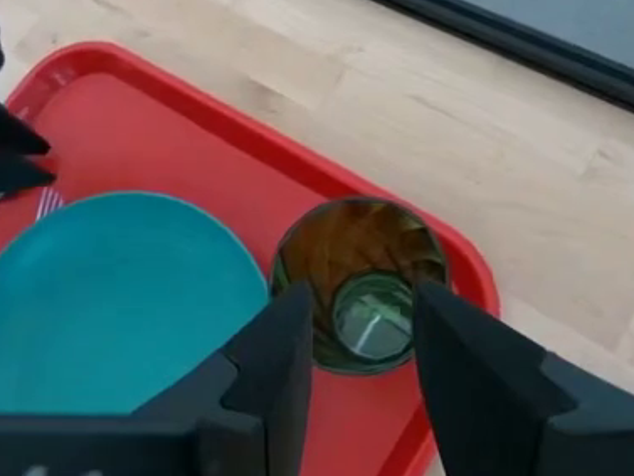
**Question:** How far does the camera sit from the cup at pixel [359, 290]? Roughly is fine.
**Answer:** around 14 inches

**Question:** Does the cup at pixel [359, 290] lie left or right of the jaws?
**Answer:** right

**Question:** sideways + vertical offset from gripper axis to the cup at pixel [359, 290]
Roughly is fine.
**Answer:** right 1 inch, down 5 inches

